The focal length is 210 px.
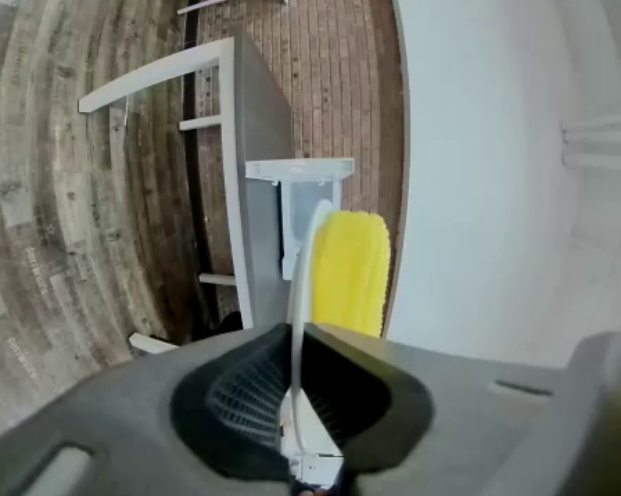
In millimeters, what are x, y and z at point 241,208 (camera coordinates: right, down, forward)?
(-169, -96, 490)

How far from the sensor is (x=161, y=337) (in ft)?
3.376

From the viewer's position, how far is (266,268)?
68.4cm

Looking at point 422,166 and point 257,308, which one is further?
point 422,166

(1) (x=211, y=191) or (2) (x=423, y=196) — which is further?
(1) (x=211, y=191)

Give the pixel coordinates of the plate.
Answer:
(301, 277)

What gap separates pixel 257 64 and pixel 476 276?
1682 millimetres

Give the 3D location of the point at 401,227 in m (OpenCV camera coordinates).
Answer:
(0.552, -0.115, 1.219)

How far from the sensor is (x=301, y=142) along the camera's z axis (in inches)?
45.27

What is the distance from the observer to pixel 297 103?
1.069 metres

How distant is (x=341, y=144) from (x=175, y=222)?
1119 millimetres

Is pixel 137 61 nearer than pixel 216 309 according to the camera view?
Yes

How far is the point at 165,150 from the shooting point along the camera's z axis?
968mm

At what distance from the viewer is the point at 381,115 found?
107.0 centimetres

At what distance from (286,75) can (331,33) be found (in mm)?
401

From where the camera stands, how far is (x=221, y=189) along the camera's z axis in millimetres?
1266

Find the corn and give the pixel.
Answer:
(351, 275)

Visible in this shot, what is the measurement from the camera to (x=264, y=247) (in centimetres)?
64.8

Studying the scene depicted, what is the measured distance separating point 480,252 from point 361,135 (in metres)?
1.087
